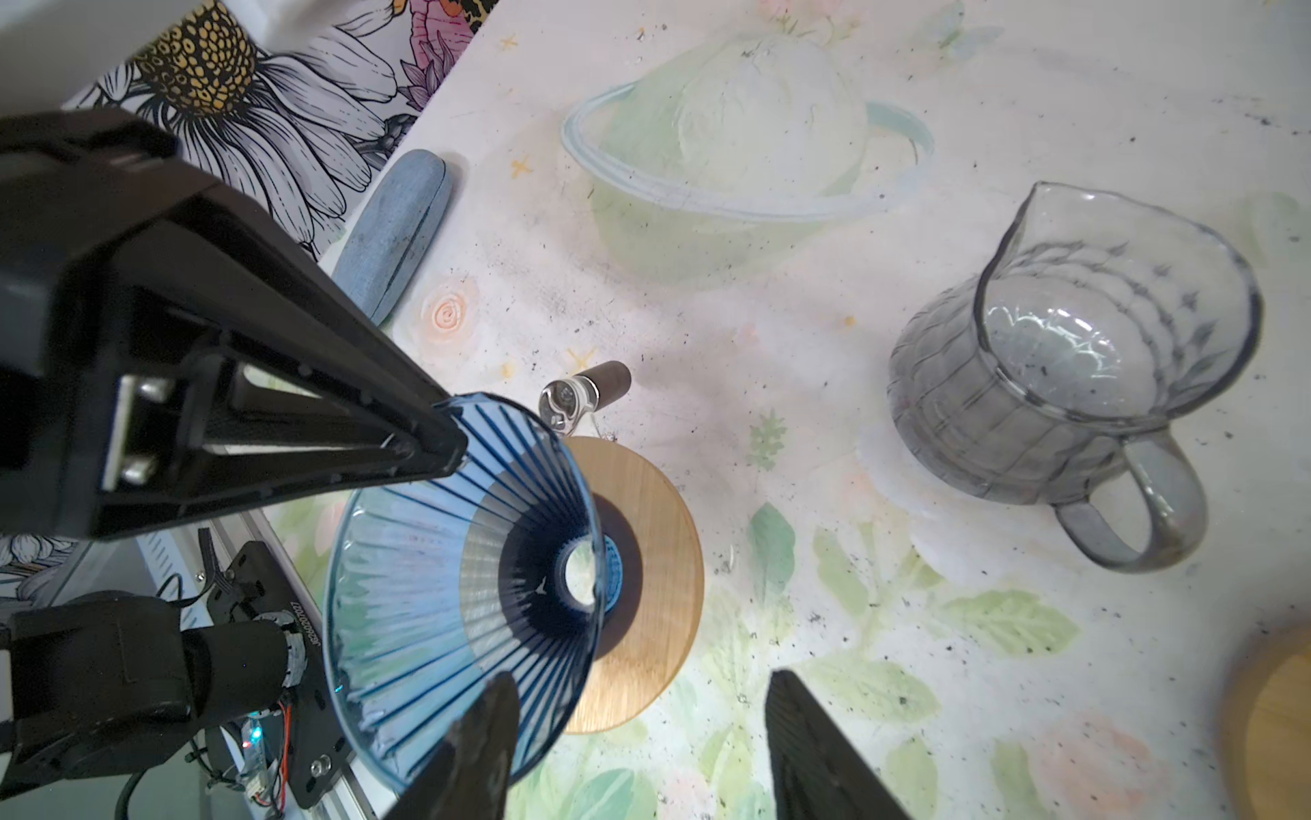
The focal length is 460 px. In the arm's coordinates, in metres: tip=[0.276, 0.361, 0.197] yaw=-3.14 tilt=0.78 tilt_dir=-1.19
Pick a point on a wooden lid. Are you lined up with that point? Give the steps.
Wooden lid: at (649, 633)
Going straight down, the gripper lands at: (749, 604)
Error right in the picture ≈ -0.019 m
Error up in the picture ≈ 0.002 m
Picture right, in the arm's axes = (cos(yaw), sin(yaw)) = (cos(-3.14), sin(-3.14)) = (-1.000, -0.002)
Picture up, in the arm's axes = (-sin(yaw), cos(yaw)) = (0.002, -1.000)
Move = error right * picture right + error up * picture up = -0.019 * (-1.000, -0.002) + 0.002 * (0.002, -1.000) = (0.019, -0.002) m
New position = tip + move = (0.276, 0.361) + (0.019, -0.002) = (0.295, 0.359) m
Distance to move = sqrt(0.019^2 + (-0.002)^2) = 0.019 m
Lined up (within 0.02 m)? 0.019 < 0.02, so yes
